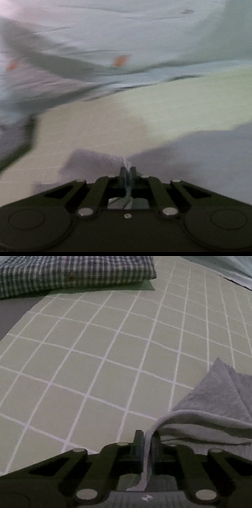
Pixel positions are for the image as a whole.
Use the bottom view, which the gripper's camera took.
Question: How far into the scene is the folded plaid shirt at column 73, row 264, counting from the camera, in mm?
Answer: 265 mm

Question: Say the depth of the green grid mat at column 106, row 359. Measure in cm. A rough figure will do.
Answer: 22 cm

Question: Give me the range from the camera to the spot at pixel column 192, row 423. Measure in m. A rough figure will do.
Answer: 0.16 m

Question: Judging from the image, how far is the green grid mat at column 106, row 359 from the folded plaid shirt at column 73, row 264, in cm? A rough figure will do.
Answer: 17 cm

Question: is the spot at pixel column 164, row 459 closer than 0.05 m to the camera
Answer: no

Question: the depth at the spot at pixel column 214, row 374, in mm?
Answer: 213 mm

